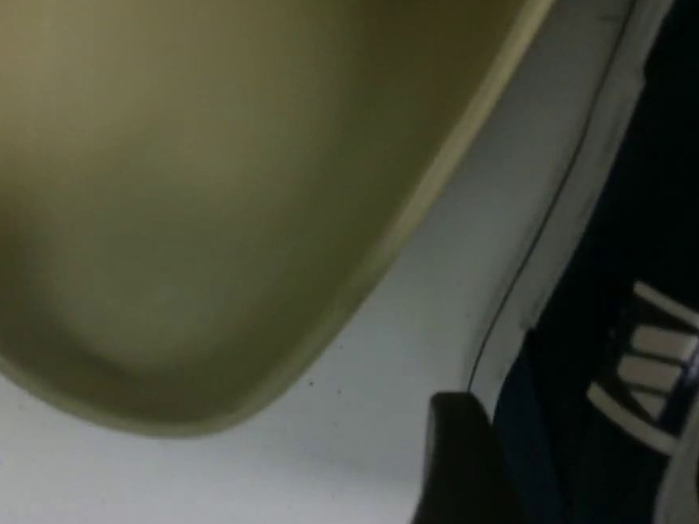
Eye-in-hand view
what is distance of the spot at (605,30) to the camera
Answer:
That's 0.162 m.
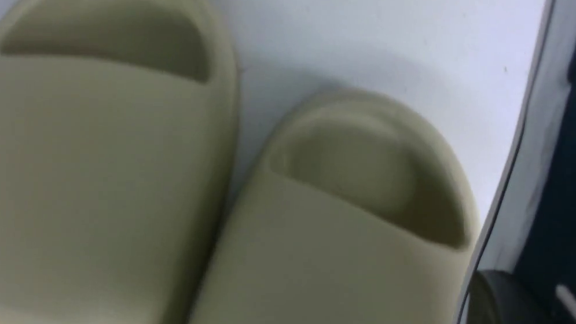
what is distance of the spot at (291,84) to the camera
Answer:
That's 0.221 m.
